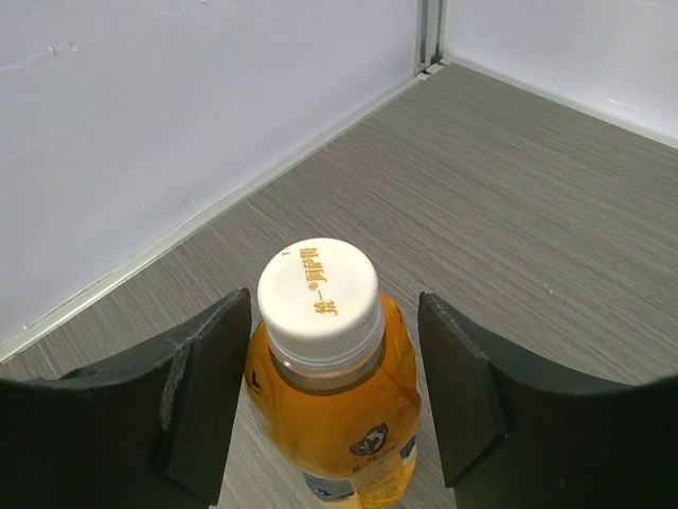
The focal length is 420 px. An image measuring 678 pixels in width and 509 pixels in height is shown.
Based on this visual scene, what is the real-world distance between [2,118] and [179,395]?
1.160 ft

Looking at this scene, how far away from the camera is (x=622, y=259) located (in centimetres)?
33.9

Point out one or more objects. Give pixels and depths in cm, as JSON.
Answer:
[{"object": "orange bottle", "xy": [344, 424], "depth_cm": 11.3}, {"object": "cream cap", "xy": [318, 286], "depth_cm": 9.5}]

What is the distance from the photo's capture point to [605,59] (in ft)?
1.464

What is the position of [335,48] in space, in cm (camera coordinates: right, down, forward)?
(-0.6, -24.8, 49.7)

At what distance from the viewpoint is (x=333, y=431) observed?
0.113 m

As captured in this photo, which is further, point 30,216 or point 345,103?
point 345,103

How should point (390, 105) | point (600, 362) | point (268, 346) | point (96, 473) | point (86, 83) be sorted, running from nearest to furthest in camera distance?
point (96, 473)
point (268, 346)
point (600, 362)
point (86, 83)
point (390, 105)

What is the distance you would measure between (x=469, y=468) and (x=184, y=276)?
33.7 centimetres

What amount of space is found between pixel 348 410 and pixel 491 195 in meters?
0.335

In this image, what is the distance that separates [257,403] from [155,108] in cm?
36.0

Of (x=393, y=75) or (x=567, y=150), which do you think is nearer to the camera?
(x=567, y=150)

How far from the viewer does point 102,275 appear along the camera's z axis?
0.451 m

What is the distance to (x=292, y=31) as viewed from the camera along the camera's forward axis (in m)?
0.446

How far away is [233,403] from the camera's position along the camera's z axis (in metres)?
0.132

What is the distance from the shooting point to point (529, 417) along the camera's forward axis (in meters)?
0.065

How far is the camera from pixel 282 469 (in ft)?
0.895

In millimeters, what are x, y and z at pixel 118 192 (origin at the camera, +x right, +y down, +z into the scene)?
(-224, -62, 415)
